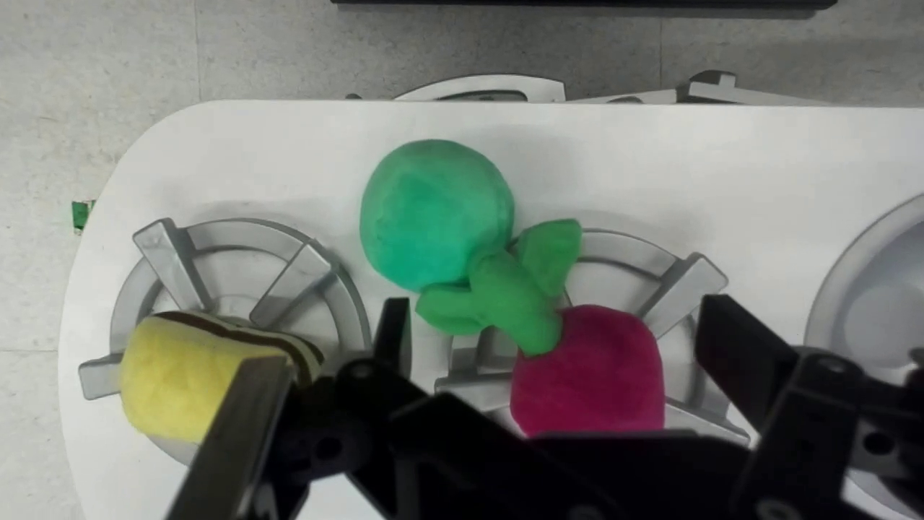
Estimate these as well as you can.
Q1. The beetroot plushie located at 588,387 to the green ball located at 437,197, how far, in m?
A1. 0.097m.

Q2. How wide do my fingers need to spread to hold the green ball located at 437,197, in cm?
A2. 6.8cm.

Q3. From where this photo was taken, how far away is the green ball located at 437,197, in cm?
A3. 22.2cm.

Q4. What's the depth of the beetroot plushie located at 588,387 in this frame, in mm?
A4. 200mm.

